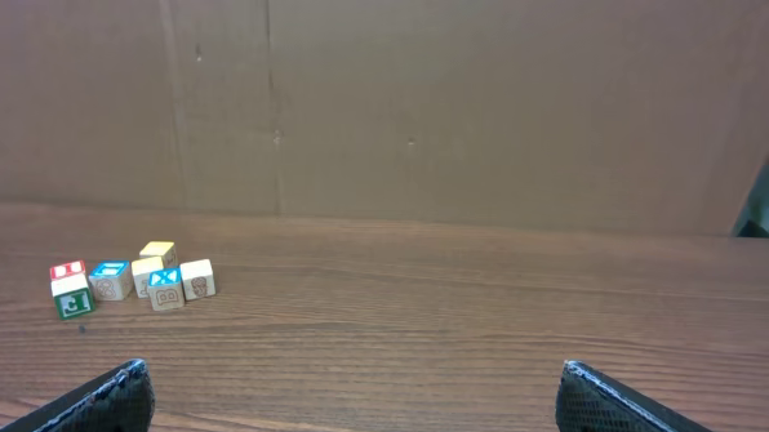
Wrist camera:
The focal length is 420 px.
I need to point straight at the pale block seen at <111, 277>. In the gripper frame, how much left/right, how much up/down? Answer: Left 24.9 cm, then down 15.0 cm.
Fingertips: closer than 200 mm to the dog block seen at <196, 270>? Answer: No.
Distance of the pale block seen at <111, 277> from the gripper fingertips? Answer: 41.3 cm.
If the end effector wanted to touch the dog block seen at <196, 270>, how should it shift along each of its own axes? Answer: Left 16.6 cm, then down 15.0 cm, then forward 31.1 cm.
